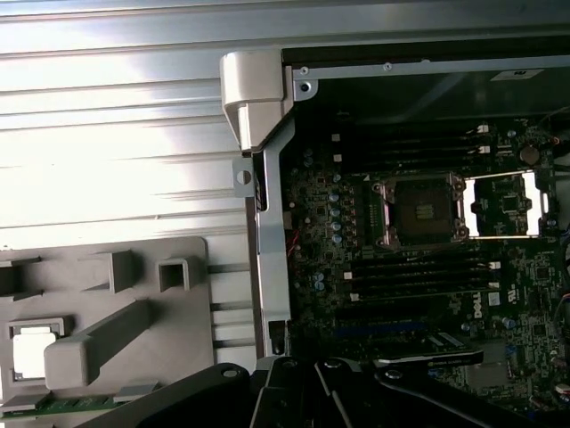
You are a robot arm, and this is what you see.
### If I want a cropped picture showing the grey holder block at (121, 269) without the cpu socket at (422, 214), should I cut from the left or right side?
Right.

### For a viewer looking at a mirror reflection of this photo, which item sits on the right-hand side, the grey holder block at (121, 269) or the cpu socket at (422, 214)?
The grey holder block.

